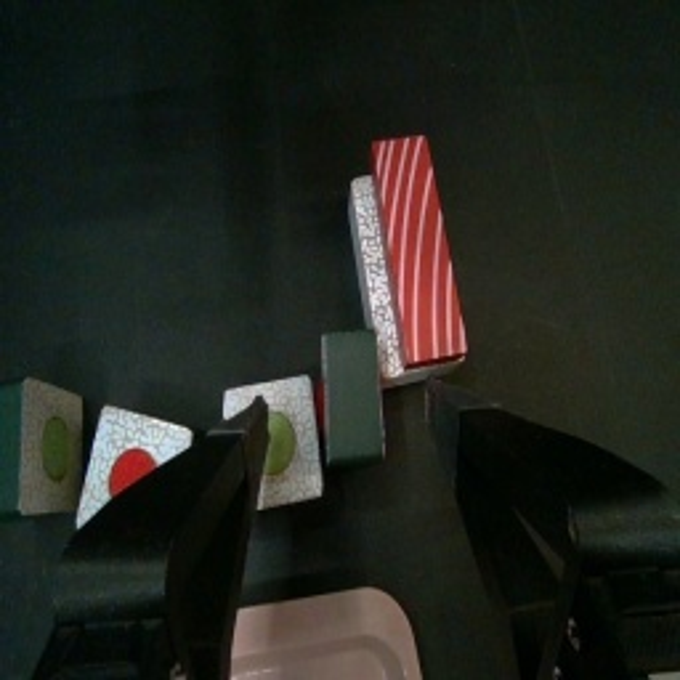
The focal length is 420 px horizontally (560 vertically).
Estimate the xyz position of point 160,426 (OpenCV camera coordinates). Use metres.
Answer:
(-0.070, 0.024, 0.161)

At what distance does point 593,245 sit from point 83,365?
0.823 feet

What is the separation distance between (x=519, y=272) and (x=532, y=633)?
140 mm

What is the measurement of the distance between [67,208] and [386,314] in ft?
0.524

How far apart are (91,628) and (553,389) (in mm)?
191

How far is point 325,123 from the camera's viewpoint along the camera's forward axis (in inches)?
8.53

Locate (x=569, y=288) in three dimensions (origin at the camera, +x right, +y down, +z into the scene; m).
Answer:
(0.114, -0.021, 0.206)

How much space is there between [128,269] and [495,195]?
0.603 ft

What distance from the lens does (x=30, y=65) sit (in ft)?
0.706

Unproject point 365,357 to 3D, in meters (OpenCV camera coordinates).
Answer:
(0.009, 0.004, 0.157)

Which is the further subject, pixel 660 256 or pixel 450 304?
pixel 660 256

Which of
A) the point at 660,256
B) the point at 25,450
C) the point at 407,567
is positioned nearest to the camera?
the point at 25,450

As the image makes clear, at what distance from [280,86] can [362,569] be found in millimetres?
184

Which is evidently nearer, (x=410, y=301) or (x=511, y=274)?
(x=410, y=301)

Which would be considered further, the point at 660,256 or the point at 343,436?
the point at 660,256

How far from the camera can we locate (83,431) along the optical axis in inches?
7.13

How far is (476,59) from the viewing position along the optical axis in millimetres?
229

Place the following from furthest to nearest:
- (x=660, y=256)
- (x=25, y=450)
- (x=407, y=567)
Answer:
(x=660, y=256), (x=407, y=567), (x=25, y=450)

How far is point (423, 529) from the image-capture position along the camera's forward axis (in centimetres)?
18.1

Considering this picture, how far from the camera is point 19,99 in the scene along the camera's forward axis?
21.1cm

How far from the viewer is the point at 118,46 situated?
0.220 meters

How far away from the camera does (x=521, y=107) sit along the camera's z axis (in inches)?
8.85

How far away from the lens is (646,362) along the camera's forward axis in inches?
7.88
